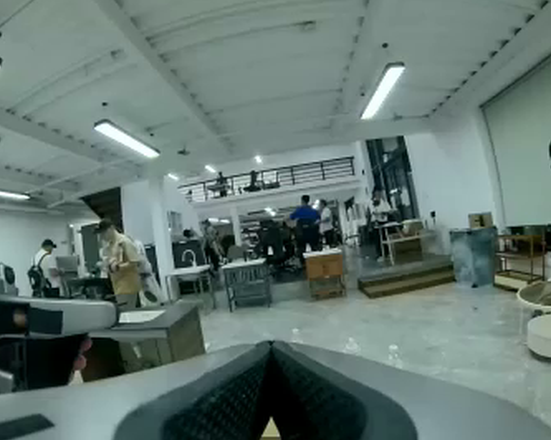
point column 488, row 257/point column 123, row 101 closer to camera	Point column 123, row 101
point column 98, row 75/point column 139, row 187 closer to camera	Point column 98, row 75
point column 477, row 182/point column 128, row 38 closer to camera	Point column 128, row 38
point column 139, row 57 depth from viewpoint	5.4 feet
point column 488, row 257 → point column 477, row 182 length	3.9 feet
